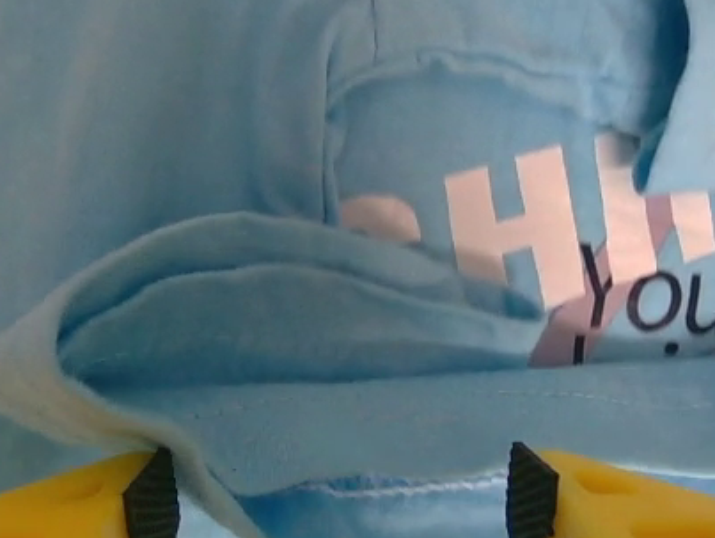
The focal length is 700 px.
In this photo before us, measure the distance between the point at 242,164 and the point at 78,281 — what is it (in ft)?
0.109

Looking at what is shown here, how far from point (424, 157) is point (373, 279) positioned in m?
0.025

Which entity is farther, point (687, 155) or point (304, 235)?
point (687, 155)

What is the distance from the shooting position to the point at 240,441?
11.3cm

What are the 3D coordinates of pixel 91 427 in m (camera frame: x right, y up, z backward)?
(-0.039, -0.023, -0.103)

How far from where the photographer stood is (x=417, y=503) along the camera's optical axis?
0.439ft

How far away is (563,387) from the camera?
141mm

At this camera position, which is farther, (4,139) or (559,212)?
(559,212)

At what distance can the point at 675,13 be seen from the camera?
138 millimetres

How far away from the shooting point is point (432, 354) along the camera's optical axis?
133 mm

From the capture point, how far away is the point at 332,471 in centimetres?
11.9

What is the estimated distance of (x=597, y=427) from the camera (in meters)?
0.141

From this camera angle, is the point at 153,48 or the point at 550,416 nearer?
the point at 153,48

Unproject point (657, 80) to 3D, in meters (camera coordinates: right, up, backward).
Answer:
(0.061, 0.038, -0.141)

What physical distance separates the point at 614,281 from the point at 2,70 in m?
0.123

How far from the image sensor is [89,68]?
0.363 feet

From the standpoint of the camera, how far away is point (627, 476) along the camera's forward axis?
0.082m

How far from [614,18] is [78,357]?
4.66 inches

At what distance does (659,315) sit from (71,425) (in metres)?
0.119

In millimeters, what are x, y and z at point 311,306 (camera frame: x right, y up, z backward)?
(-8, -6, -122)

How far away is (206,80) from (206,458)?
62 mm
